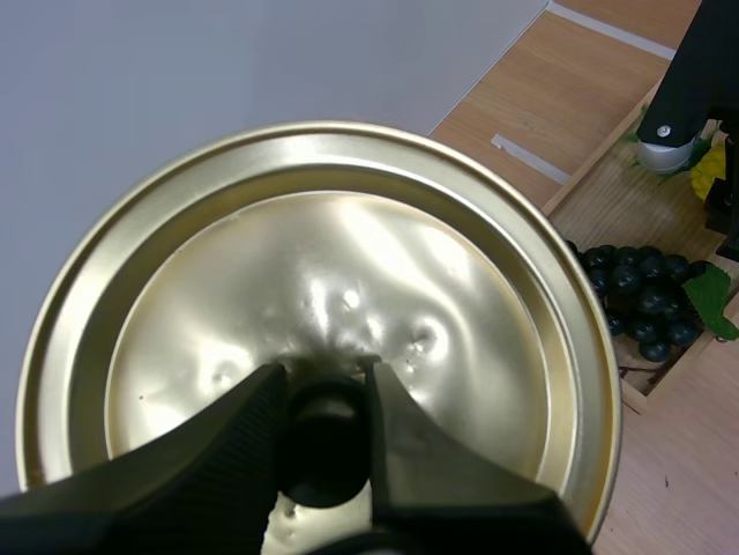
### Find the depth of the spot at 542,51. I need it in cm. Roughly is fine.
Approx. 47 centimeters

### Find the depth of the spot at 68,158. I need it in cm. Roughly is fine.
Approx. 23 centimeters

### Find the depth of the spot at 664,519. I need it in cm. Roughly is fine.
Approx. 32 centimeters

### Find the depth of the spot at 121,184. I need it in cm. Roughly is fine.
Approx. 26 centimeters

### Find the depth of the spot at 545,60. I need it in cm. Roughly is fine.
Approx. 46 centimeters

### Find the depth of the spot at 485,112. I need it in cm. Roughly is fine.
Approx. 46 centimeters

